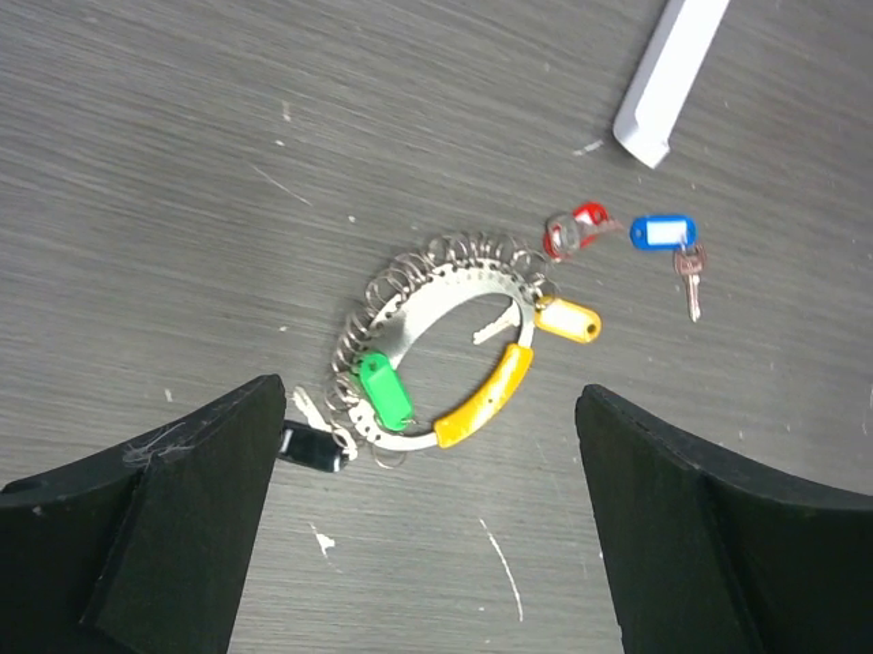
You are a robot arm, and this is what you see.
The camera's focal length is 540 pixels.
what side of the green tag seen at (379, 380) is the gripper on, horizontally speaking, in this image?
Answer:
Right.
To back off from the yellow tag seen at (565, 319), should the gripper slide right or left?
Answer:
Left.
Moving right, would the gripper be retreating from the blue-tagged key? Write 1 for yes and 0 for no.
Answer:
0
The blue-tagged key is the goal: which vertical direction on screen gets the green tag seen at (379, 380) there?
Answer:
Up.
